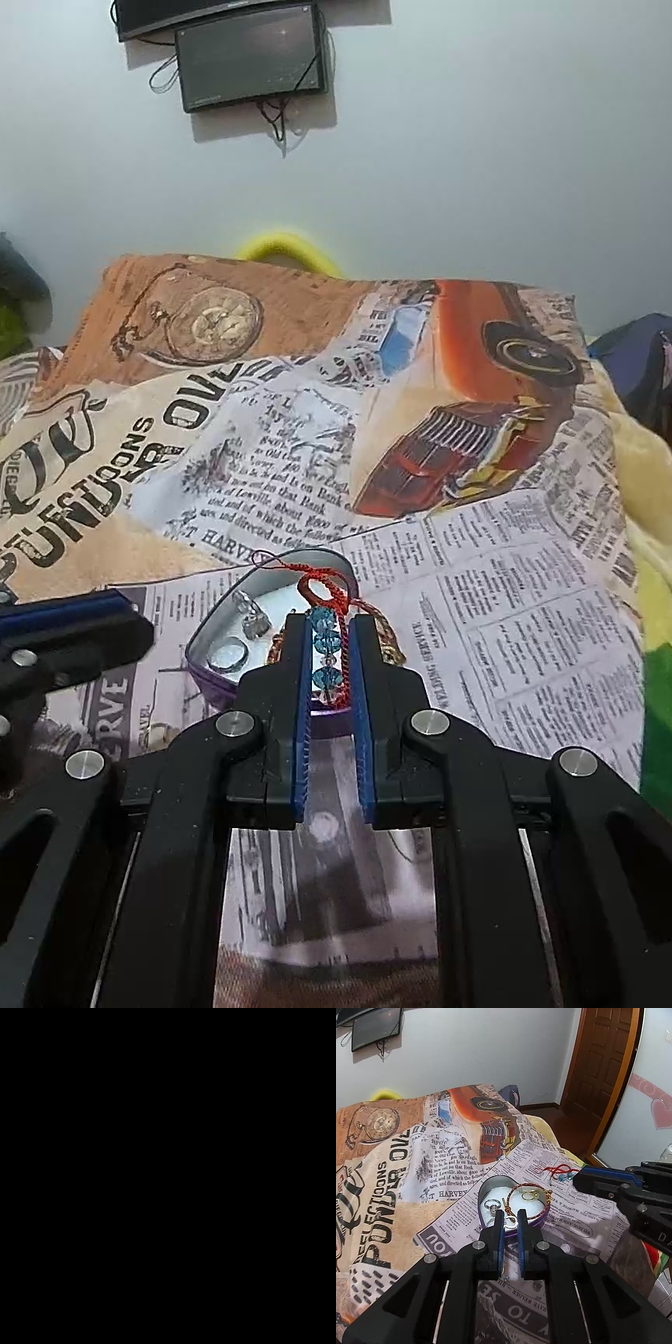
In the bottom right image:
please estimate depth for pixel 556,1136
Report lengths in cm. 150.6 cm.
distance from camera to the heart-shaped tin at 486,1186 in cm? 23.2 cm.
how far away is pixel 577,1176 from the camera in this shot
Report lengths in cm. 12.3 cm.
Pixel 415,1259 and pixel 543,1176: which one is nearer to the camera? Pixel 415,1259.
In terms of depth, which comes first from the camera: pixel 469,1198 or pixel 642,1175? Pixel 642,1175.
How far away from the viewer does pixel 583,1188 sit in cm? 12.0 cm.
